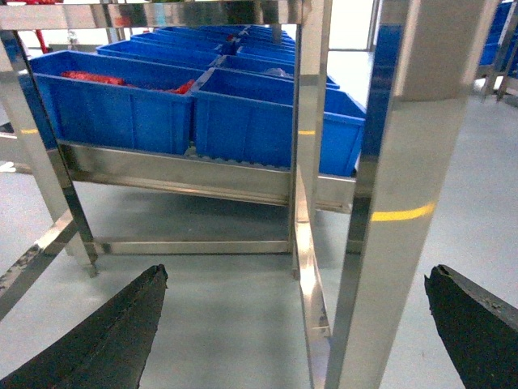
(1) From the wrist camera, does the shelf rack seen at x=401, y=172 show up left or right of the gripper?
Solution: Right
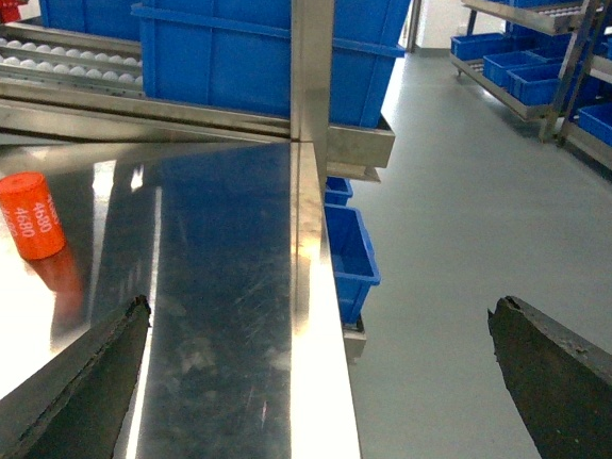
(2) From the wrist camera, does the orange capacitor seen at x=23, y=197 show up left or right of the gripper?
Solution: Left
